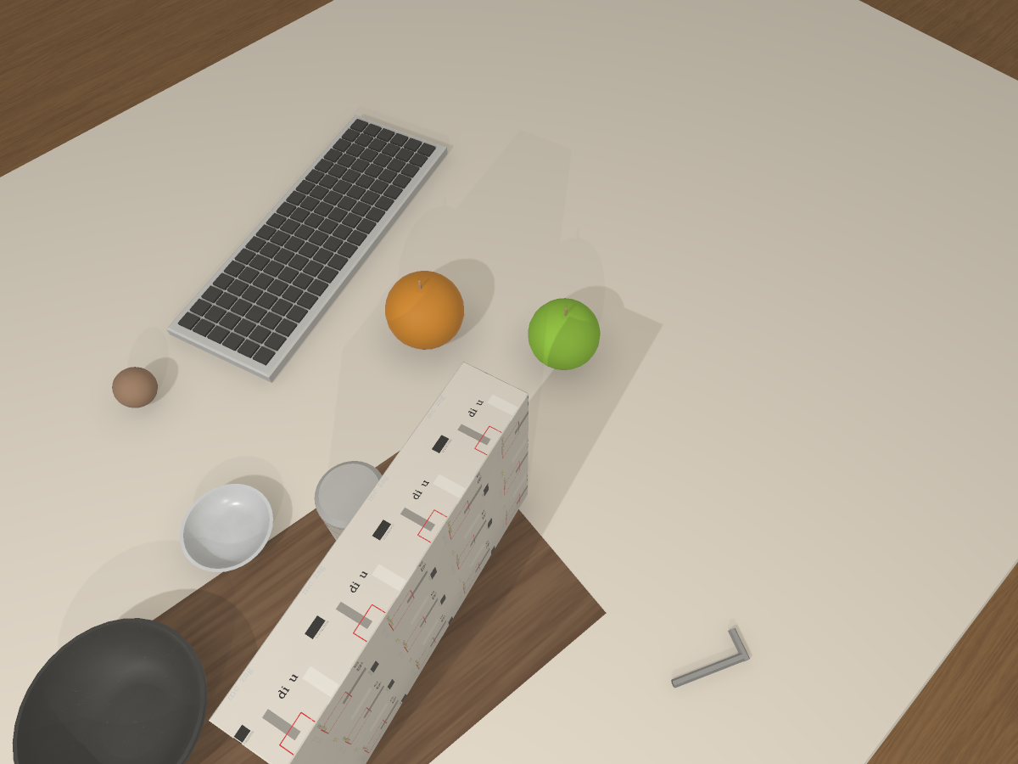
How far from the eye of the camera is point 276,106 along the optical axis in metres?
0.968

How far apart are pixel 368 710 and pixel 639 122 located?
2.416ft

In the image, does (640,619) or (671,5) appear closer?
(640,619)

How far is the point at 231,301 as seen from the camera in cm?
79.1

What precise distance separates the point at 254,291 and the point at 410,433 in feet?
0.772

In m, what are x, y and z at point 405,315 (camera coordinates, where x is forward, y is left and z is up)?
(0.723, 0.099, 0.063)

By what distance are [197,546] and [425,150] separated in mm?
509

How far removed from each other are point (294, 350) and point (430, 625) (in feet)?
1.096

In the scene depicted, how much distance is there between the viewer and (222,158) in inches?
36.32

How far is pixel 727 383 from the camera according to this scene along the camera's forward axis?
2.465ft

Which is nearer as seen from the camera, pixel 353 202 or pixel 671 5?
pixel 353 202

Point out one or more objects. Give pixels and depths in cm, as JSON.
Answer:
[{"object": "bowl", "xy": [226, 528], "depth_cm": 68.0}, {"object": "hex key", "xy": [715, 665], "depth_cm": 61.2}]

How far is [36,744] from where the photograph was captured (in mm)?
571

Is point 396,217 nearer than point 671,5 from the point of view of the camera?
Yes

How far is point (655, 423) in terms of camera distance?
73.0 cm

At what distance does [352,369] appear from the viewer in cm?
76.7

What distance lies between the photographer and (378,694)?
0.527 m

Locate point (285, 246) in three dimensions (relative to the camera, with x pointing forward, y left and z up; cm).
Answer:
(82.8, 24.4, 14.8)
